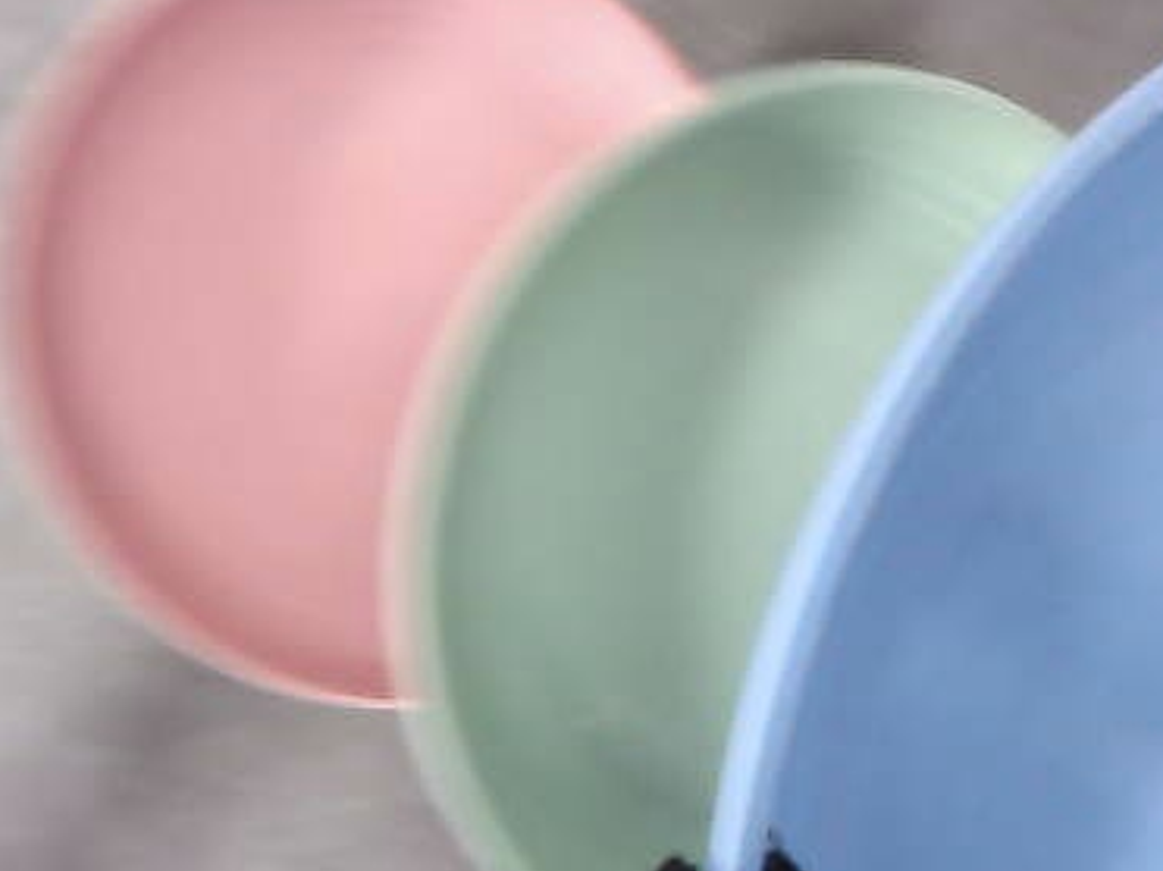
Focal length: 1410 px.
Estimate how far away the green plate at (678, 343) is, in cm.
26.8
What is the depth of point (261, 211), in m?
0.367
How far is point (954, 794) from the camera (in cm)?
16.1
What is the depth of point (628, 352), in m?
0.286
